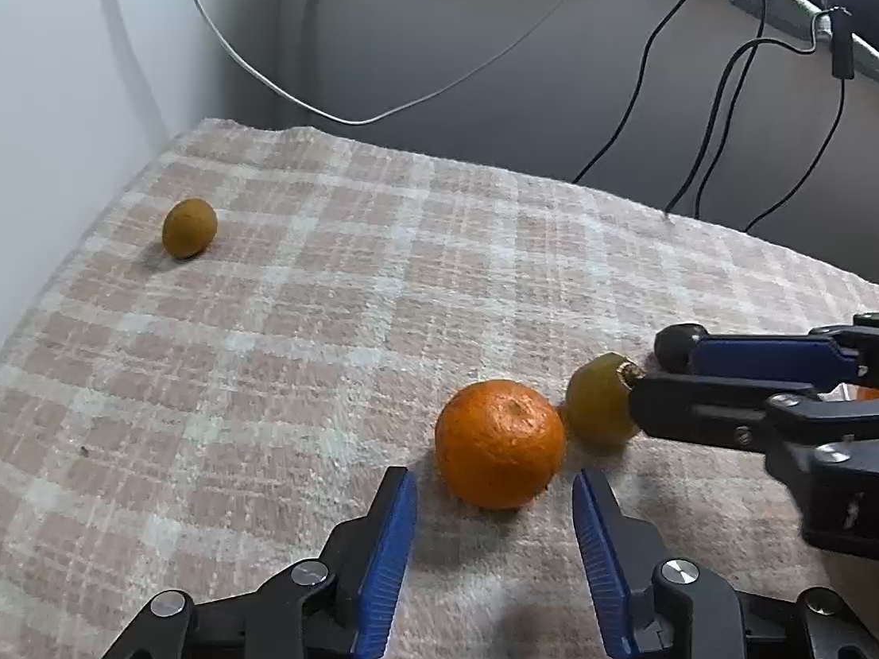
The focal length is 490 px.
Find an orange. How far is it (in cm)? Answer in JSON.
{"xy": [497, 434], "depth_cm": 13.0}
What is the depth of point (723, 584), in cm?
7.1
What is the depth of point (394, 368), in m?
0.17
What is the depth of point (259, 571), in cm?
11.4
